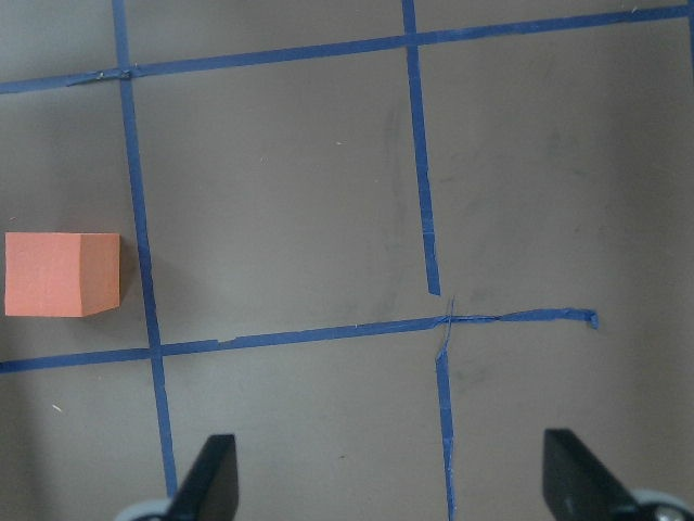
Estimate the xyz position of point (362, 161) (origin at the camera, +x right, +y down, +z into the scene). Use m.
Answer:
(0.012, -0.085, 0.422)

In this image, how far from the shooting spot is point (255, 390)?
1.429 feet

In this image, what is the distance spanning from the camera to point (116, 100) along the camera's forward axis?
42.2 cm

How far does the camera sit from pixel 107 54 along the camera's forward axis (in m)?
0.419

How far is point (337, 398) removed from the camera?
43.5 cm

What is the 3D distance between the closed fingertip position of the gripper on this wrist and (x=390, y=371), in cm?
27.6

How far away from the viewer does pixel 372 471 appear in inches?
17.27

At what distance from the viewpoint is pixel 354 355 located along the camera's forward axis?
17.02 inches

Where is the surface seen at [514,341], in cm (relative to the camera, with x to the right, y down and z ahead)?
(14.2, 6.7, 43.0)

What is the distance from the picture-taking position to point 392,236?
42.6 centimetres

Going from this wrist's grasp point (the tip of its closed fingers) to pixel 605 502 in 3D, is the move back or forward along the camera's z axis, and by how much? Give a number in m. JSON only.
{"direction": "back", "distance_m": 0.051}

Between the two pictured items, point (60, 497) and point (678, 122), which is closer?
point (678, 122)

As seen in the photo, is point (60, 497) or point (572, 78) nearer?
point (572, 78)

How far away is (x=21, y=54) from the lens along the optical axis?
0.420 meters

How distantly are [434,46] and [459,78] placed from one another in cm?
3.4

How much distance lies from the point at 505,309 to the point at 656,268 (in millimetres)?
131

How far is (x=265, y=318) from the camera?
1.416ft

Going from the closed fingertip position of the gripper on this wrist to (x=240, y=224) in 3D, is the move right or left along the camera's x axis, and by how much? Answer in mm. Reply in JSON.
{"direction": "left", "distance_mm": 104}

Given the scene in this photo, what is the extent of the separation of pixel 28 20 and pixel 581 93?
18.32 inches

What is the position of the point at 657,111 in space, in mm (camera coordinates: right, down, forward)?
(256, -125, 416)

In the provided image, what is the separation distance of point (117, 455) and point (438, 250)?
33.2 cm

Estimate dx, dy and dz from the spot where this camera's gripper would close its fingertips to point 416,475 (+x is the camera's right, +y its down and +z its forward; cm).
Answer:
(4.8, 12.8, 27.8)

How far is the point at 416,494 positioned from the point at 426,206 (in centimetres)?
25.0

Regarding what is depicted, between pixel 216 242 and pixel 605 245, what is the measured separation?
32.9cm

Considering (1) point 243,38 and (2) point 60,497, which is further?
(2) point 60,497
